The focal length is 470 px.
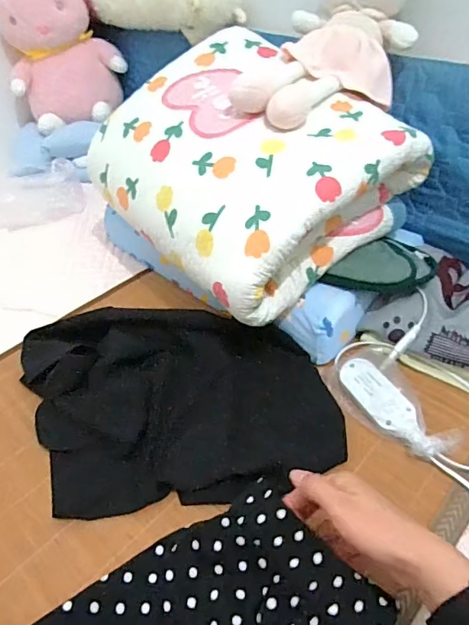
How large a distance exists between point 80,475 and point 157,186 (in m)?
0.365

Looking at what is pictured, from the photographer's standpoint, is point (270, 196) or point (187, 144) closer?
point (270, 196)

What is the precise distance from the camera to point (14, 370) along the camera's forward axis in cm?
63.9

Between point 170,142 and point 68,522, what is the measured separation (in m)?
0.471

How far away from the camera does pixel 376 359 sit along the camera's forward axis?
0.612 meters

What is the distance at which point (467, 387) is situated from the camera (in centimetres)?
58.5

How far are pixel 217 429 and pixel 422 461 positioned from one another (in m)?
0.234

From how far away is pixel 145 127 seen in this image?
2.108 ft

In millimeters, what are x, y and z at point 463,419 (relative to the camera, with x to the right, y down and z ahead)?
(275, 128, 560)

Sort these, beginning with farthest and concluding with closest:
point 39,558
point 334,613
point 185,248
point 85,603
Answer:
1. point 185,248
2. point 39,558
3. point 85,603
4. point 334,613

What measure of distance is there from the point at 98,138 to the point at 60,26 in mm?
427

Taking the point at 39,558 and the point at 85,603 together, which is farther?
the point at 39,558

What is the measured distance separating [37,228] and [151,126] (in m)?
0.401

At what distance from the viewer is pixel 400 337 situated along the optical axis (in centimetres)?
62.2

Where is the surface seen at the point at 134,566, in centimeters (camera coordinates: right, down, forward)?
(-9.7, 24.4, 44.9)

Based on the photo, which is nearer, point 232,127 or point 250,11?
point 232,127

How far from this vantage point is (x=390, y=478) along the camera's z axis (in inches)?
20.19

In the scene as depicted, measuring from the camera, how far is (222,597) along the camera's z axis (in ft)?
1.382

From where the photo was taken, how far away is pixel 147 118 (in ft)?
2.122

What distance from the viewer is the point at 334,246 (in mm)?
616

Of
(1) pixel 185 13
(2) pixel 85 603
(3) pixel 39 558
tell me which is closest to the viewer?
(2) pixel 85 603

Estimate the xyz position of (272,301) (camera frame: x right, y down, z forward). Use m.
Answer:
(0.048, -0.014, 0.588)

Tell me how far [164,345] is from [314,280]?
21.4 cm
